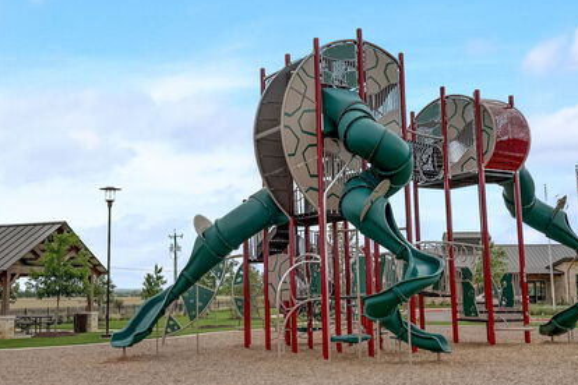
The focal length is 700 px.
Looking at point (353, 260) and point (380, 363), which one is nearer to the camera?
point (380, 363)

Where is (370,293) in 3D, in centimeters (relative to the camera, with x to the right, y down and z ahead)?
(201, 250, 1732)

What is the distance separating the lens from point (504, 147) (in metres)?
21.3

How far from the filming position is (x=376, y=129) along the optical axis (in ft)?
53.9

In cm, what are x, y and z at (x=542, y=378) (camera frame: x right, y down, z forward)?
(453, 335, 1279)

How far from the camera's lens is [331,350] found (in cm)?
1954

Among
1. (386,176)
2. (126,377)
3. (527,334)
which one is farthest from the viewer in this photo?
(527,334)

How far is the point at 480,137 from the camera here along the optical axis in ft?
68.2

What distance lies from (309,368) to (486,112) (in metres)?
10.4

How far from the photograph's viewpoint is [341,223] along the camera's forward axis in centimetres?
2079

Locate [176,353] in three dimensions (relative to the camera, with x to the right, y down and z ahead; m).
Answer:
(-3.24, 4.65, 19.84)

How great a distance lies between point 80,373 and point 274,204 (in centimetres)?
681

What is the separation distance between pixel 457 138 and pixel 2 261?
20916 mm

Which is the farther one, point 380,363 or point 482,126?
point 482,126

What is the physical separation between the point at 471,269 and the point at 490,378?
790 cm

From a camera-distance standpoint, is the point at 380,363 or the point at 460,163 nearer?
the point at 380,363

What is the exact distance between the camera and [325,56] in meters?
18.5

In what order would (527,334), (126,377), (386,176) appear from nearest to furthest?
(126,377), (386,176), (527,334)

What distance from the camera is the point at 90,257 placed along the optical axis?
35722 mm

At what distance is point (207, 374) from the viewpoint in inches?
577

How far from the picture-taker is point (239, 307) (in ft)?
72.7

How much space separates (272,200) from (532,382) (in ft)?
28.3

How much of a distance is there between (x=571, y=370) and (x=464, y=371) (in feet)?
6.62
